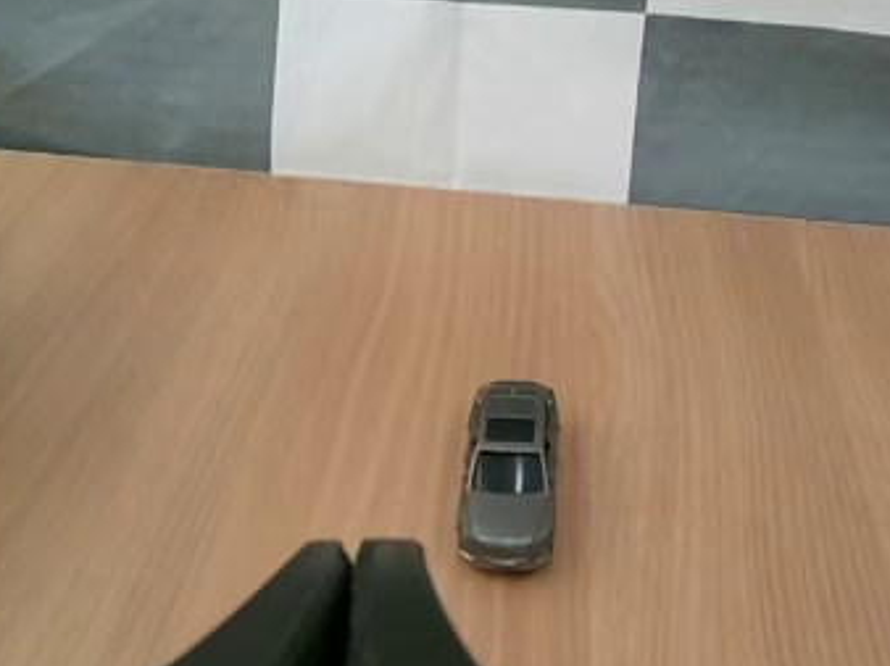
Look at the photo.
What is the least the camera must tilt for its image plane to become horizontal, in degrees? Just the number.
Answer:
53
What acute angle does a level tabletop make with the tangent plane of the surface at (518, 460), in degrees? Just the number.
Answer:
18
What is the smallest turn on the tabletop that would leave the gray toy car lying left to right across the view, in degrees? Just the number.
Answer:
84
